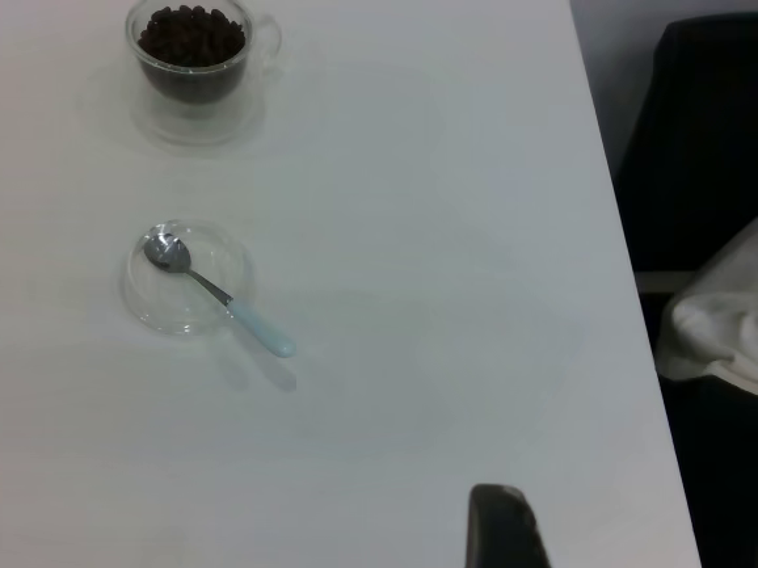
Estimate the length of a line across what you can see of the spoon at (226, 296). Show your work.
True size: about 12.4 cm
Opposite edges: (150, 239), (296, 349)
Apparent size = sqrt((296 - 150)^2 + (349 - 239)^2) = 183 px
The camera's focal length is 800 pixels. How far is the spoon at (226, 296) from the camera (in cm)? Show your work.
Distance from the camera = focal length * true size / apparent size = 800 * 12.4 / 183 = 54.2 cm
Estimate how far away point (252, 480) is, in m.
0.470
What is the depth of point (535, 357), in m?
0.531
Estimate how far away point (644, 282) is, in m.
1.052
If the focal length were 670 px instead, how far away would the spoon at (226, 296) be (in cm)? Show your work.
Distance from the camera = focal length * true size / apparent size = 670 * 12.4 / 183 = 45.4 cm
